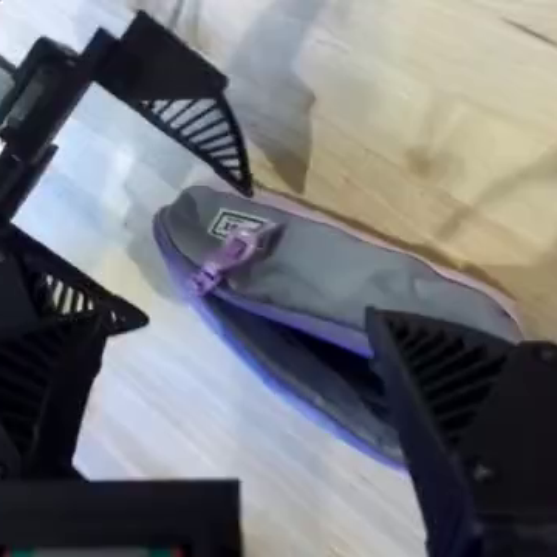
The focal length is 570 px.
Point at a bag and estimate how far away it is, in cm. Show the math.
Pixel: (282, 273)
Edges: (268, 384), (363, 237)
Span in the image = √((363 - 268)² + (384 - 237)²) = 175 px
True span ≈ 10.0 cm
Depth = focal length · true span / span in the image = 570 · 10.0 / 175 = 32.6 cm
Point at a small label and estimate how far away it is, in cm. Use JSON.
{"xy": [231, 218], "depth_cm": 33.3}
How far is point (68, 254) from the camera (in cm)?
47.2
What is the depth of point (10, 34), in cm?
46.9
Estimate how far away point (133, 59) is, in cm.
25.8
